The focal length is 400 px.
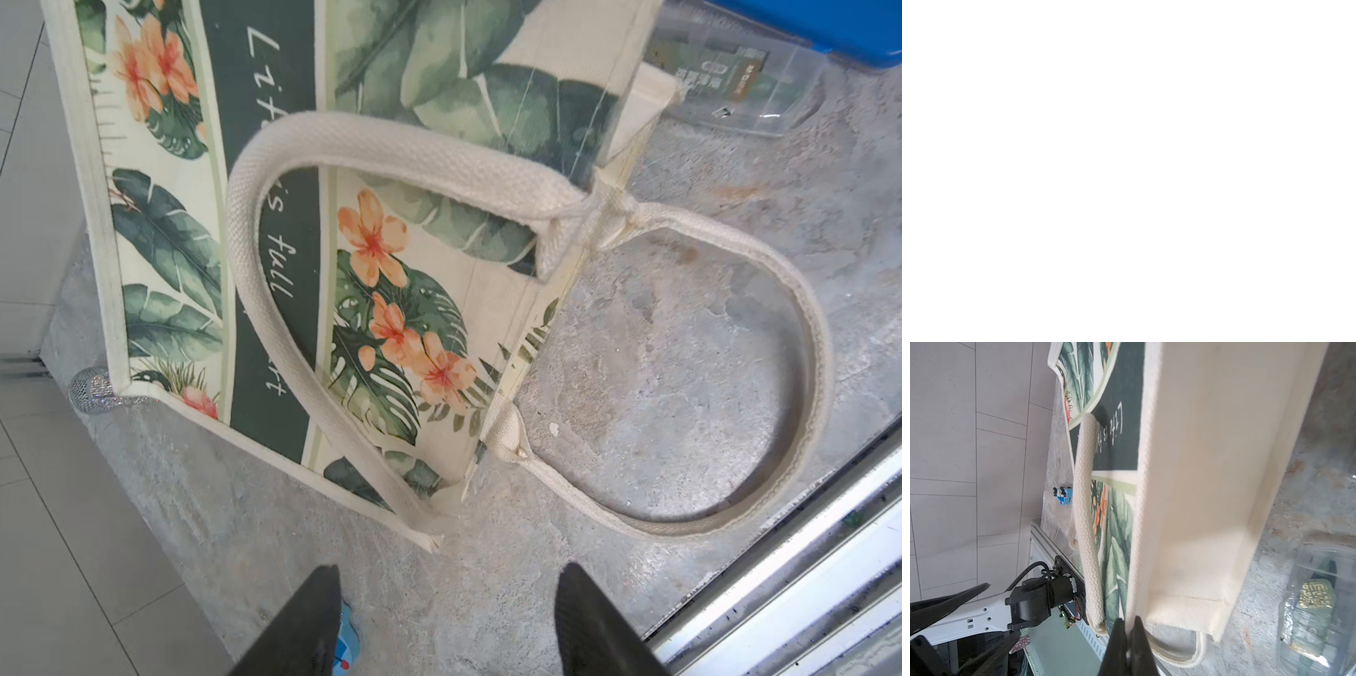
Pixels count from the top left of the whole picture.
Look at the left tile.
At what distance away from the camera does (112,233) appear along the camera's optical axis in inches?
8.77

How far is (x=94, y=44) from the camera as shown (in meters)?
0.18

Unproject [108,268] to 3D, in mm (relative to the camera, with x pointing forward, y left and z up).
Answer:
(233, 197, 37)

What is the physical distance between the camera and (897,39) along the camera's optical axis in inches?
8.45

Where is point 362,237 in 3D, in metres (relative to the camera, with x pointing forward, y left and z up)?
(0.169, 0.037, 0.039)

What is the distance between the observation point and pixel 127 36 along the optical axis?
0.575 feet

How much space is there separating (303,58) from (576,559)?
312mm

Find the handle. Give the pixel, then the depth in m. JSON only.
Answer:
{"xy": [388, 152], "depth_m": 0.120}

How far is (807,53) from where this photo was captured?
0.763ft

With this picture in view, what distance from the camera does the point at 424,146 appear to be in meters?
0.12

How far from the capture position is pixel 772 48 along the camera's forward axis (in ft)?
0.78

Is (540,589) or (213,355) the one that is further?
(540,589)

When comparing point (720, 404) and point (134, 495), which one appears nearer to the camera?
point (720, 404)

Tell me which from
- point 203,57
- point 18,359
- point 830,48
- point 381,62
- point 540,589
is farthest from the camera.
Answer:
point 18,359

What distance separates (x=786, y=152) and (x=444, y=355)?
0.23 metres

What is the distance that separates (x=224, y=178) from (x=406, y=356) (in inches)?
4.33

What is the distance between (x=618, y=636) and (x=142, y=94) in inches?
9.94

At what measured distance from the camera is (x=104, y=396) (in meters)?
0.43
